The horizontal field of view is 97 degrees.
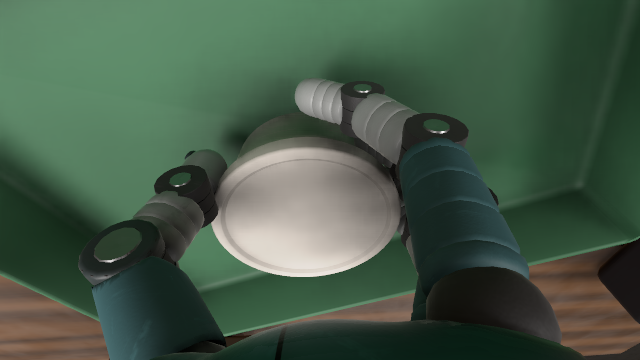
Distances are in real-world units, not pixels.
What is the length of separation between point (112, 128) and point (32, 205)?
0.269 feet

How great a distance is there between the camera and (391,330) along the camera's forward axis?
39 millimetres

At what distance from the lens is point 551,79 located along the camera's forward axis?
147 mm

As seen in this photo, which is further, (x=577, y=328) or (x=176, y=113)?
(x=577, y=328)

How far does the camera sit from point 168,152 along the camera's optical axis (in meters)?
0.163

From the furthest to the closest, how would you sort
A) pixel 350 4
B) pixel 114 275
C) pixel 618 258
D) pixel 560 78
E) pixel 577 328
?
1. pixel 577 328
2. pixel 618 258
3. pixel 560 78
4. pixel 350 4
5. pixel 114 275

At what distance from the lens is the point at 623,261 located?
0.820 feet

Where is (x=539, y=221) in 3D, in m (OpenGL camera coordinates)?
(0.147, -0.028, -0.191)

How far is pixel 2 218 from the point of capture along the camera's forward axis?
0.523 feet

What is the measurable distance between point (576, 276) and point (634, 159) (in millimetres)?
199

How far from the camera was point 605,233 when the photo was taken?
6.76 inches

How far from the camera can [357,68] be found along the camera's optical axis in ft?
0.454

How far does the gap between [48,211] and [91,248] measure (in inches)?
5.39

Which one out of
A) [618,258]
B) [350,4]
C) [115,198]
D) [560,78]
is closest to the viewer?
[350,4]

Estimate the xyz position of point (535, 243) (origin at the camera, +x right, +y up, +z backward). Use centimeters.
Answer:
(13.7, -4.0, -18.2)

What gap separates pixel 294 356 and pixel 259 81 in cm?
12.9

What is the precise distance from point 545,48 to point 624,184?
0.315 ft

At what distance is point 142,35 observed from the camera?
0.407ft

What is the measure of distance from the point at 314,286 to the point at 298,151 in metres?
0.140

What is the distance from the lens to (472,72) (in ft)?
0.468

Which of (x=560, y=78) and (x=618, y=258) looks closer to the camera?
(x=560, y=78)

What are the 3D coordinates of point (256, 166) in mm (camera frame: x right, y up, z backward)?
(-26, 6, -117)

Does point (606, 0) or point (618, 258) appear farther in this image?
point (618, 258)
